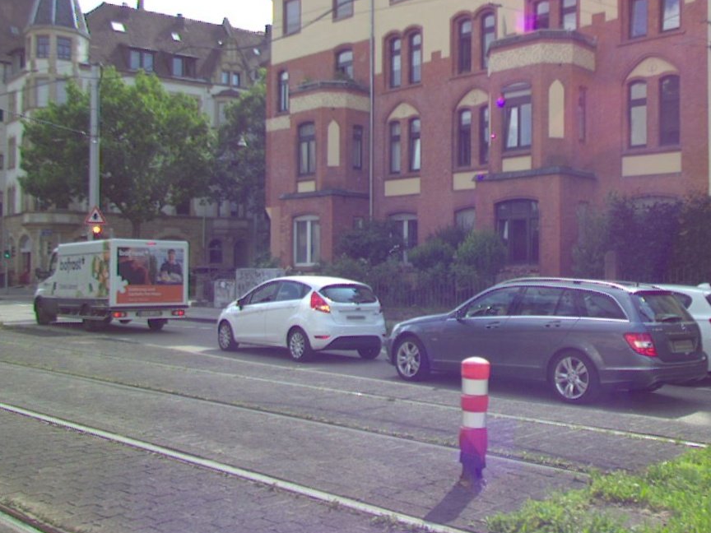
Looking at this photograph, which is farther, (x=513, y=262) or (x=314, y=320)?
(x=513, y=262)

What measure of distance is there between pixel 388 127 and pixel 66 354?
67.1ft

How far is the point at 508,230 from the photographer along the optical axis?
26.3m

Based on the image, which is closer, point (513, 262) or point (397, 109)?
point (513, 262)

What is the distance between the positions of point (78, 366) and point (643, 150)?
709 inches

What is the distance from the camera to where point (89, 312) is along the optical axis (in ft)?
71.7

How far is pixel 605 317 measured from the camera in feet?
30.3

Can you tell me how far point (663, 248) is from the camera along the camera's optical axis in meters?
17.7

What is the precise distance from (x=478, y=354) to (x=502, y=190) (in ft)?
52.5

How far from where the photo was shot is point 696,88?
2296 cm

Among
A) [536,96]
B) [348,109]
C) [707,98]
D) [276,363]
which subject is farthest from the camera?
[348,109]

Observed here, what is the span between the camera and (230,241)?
67253mm

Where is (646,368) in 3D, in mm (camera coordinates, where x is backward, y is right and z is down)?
(-8743, 3194, 1088)

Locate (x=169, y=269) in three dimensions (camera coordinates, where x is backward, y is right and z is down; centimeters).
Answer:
(-2141, -462, 6)

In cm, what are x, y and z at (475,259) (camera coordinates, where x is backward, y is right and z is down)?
(-2456, 365, -20)

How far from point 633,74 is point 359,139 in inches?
476

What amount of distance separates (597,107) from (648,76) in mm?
1875

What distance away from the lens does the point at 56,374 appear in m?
11.6

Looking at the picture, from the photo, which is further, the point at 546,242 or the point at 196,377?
the point at 546,242

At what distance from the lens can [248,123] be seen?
58.1 metres

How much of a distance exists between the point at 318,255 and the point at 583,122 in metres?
12.0

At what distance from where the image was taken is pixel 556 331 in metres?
9.57

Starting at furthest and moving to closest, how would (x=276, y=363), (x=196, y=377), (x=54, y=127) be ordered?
(x=54, y=127) > (x=276, y=363) > (x=196, y=377)
